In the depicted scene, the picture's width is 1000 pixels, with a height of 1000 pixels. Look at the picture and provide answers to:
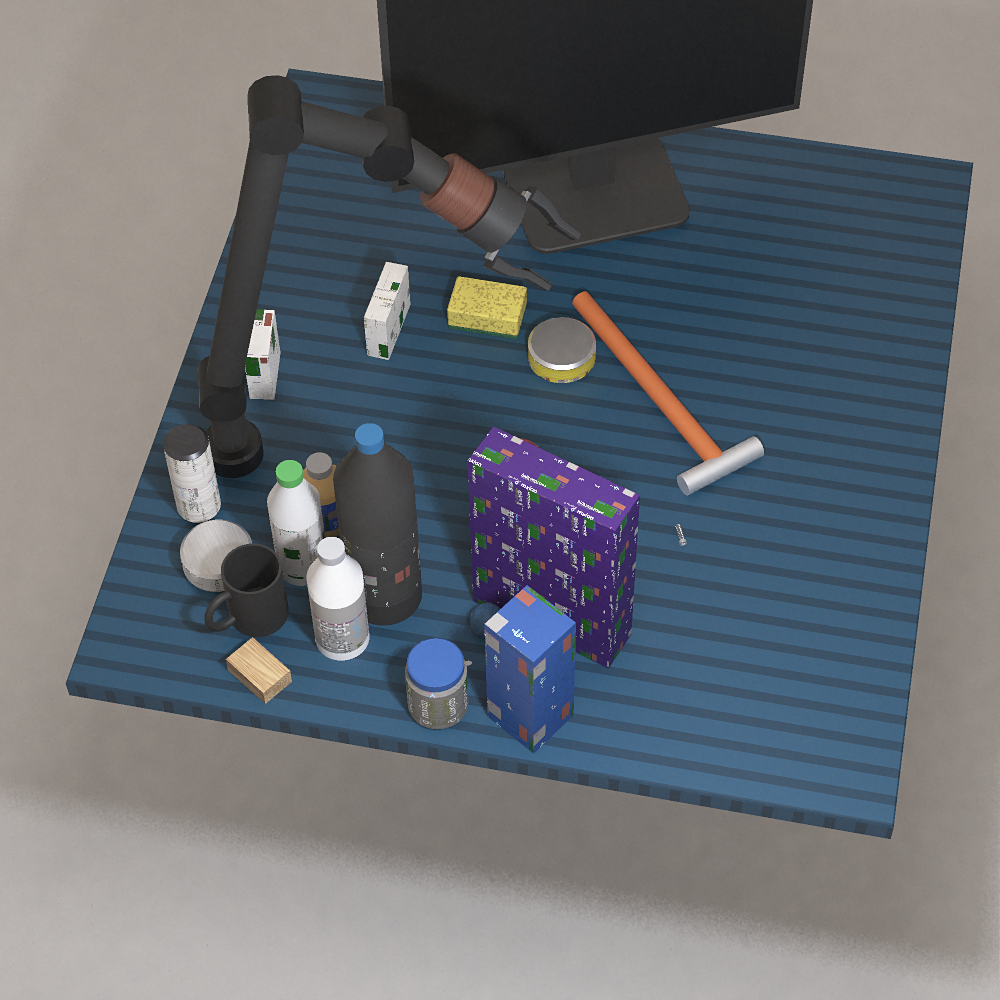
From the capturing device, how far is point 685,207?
10.010 feet

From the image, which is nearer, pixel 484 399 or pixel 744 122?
pixel 484 399

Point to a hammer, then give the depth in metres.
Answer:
(670, 405), 2.843 metres

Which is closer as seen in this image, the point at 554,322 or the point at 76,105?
the point at 554,322

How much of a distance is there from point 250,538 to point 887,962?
123.9 cm

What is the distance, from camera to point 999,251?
415.3 cm

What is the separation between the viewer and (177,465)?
2.683 metres

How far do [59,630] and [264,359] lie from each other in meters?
1.057

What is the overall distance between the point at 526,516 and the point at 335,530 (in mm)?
339

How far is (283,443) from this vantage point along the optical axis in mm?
2848

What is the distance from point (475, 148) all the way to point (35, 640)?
1241 millimetres

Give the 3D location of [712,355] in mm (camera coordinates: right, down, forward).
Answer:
(268, -182, 2919)

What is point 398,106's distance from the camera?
284.5 centimetres

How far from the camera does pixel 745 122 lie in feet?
14.258

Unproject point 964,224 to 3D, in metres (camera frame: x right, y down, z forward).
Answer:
(0.609, -0.361, 3.041)

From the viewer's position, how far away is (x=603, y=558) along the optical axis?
2481 millimetres

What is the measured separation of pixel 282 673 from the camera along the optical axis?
262.9 centimetres

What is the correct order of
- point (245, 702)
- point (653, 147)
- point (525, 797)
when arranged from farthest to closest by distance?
1. point (525, 797)
2. point (653, 147)
3. point (245, 702)
